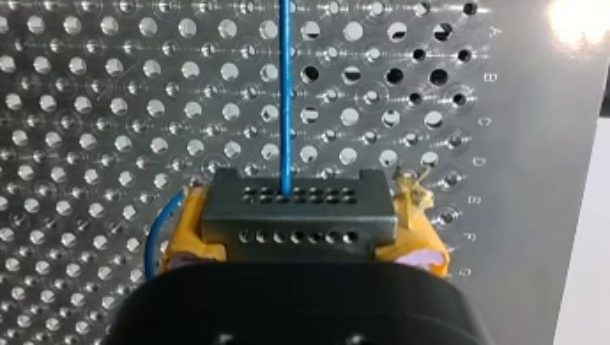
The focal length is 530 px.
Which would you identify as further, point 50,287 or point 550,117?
point 50,287

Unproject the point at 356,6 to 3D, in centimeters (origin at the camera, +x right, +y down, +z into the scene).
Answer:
(2.5, -8.2, 26.5)

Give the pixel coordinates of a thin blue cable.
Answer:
(285, 71)

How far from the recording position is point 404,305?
0.08 metres

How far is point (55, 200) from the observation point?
0.31 metres

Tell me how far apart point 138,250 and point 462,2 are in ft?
0.73

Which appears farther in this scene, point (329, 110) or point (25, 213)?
point (25, 213)

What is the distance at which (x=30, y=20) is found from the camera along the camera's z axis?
10.73 inches

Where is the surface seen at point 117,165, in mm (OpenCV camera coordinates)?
(-105, -4, 297)

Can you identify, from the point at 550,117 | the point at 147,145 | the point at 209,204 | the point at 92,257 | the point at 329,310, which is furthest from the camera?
the point at 92,257

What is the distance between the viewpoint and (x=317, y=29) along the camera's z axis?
0.27 m

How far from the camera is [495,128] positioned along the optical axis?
10.72 inches

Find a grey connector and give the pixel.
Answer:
(296, 211)

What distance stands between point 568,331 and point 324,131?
0.20 meters

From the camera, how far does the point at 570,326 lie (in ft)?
1.09

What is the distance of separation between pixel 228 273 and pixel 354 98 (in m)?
0.20

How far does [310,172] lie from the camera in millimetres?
295

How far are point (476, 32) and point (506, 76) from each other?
26 millimetres

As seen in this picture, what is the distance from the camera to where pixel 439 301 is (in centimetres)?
8.5
